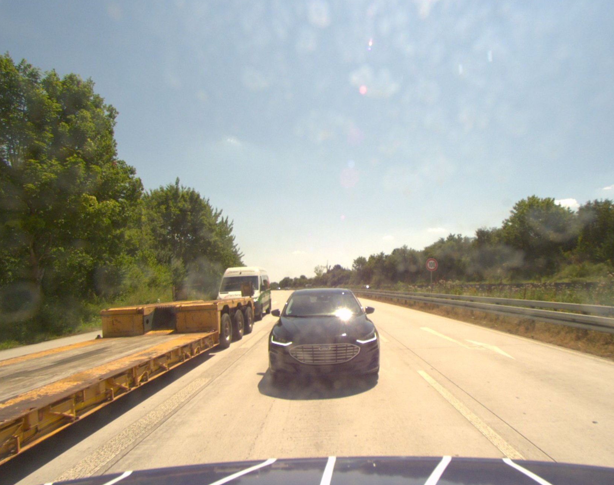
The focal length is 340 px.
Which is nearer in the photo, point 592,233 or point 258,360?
point 258,360

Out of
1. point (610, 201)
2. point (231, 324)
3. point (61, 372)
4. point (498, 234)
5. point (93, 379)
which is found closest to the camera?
point (93, 379)

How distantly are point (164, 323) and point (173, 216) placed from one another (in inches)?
1204

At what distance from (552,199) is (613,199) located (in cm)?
757

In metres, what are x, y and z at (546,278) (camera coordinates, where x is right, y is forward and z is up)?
(20.98, 27.97, -3.10)

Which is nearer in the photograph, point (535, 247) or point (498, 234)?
point (535, 247)

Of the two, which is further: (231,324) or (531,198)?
(531,198)

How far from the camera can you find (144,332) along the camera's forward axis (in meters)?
8.07

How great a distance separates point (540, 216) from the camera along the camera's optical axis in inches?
1334

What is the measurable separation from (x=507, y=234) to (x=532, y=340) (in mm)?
35010

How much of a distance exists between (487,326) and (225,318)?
27.7 ft

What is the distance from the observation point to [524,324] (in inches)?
385

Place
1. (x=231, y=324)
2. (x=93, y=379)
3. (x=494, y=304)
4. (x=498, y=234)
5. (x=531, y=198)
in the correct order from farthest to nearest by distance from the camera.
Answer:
(x=498, y=234), (x=531, y=198), (x=494, y=304), (x=231, y=324), (x=93, y=379)

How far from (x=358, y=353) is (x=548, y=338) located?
20.6ft

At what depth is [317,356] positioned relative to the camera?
458cm

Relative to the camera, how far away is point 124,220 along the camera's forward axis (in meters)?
17.4

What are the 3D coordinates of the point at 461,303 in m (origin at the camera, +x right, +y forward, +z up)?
(7.57, 15.80, -2.97)

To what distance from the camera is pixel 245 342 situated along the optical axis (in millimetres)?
10137

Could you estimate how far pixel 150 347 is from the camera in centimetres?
695

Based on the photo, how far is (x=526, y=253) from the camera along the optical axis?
117 ft

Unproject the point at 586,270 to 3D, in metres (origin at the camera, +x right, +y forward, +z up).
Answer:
(22.88, 25.92, -2.27)

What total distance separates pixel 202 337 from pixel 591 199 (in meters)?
34.4

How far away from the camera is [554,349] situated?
711 cm
